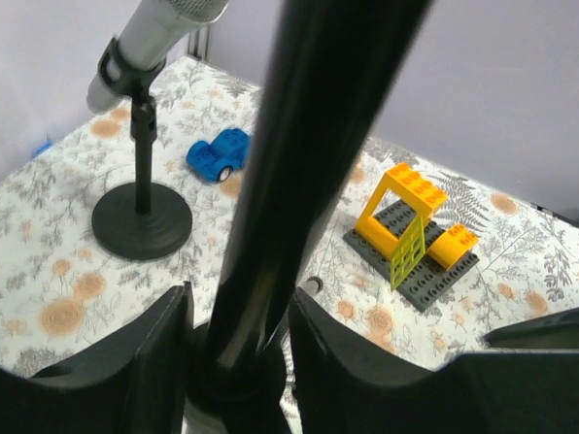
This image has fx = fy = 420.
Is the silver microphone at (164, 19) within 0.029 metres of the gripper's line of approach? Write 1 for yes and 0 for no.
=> 0
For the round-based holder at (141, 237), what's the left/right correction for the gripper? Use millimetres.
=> 110 millimetres left.
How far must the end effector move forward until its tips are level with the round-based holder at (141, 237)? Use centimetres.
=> 20.9 centimetres.
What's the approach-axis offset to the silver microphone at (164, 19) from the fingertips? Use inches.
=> 7.4 inches.
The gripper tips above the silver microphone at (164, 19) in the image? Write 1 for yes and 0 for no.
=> 0.
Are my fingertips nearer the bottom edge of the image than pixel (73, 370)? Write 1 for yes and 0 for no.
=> 0.
